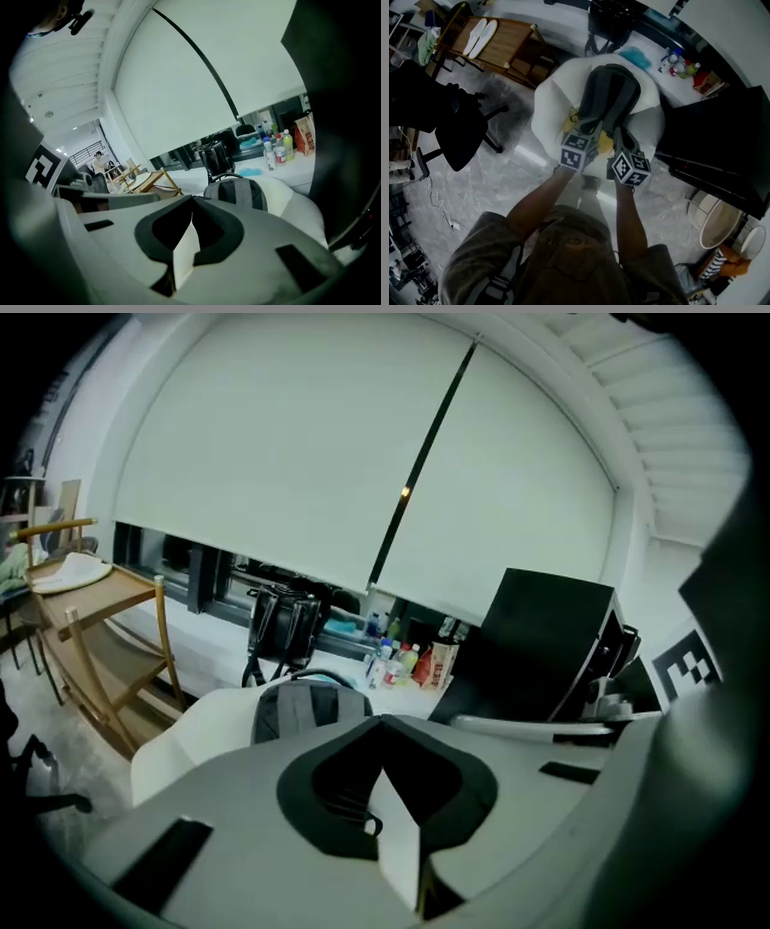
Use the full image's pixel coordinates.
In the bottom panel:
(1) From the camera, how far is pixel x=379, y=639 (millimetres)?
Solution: 1192 millimetres
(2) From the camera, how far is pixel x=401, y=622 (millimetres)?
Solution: 1210 millimetres
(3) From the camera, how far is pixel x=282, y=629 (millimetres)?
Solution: 618 millimetres
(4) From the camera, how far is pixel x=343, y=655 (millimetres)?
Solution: 898 millimetres
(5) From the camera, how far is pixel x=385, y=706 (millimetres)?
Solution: 678 millimetres
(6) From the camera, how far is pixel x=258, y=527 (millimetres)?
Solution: 572 millimetres
